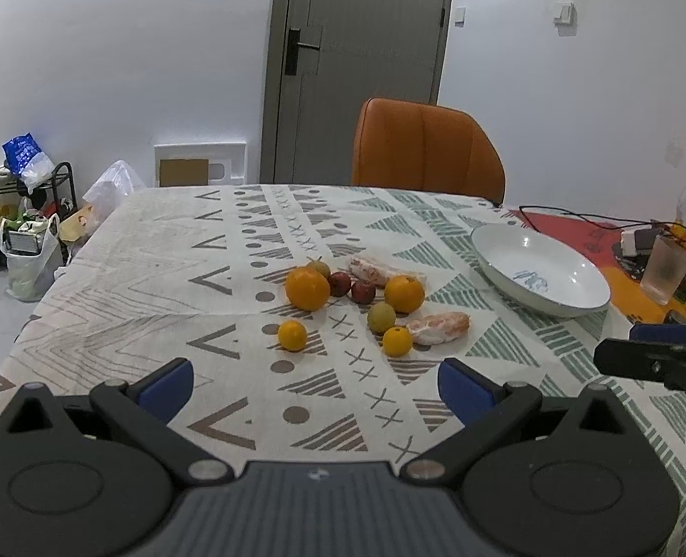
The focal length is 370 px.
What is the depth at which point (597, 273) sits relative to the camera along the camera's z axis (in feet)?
1.40

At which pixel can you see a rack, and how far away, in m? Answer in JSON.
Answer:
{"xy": [73, 181], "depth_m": 1.474}

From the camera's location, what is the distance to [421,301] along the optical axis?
0.35 m

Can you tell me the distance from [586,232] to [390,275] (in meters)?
0.60

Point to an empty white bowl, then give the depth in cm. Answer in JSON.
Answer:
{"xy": [541, 275], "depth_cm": 46.2}

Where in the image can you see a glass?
[666, 268]

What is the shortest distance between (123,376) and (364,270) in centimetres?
25.5

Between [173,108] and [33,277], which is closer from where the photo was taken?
[33,277]

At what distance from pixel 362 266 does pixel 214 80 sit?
4.971ft

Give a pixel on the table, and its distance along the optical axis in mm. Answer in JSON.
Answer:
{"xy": [161, 279], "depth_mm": 342}

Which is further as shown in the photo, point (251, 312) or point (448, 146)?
point (448, 146)

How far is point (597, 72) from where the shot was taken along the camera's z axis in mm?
808

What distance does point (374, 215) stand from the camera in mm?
550

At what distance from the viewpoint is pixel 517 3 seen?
1.05 metres

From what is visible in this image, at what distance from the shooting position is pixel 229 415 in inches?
9.04

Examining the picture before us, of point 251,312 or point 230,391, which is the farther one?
point 251,312

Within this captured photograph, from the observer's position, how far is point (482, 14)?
4.166ft

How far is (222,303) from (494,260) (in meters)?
0.35

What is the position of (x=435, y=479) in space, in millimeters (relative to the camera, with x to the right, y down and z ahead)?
(17, 36, 59)

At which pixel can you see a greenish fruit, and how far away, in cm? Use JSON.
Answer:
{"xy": [381, 317], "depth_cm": 32.2}

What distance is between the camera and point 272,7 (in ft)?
4.36

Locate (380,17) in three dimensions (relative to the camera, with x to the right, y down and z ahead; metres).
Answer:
(0.206, -1.256, 1.465)

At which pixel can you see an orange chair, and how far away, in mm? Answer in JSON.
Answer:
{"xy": [426, 149], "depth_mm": 942}
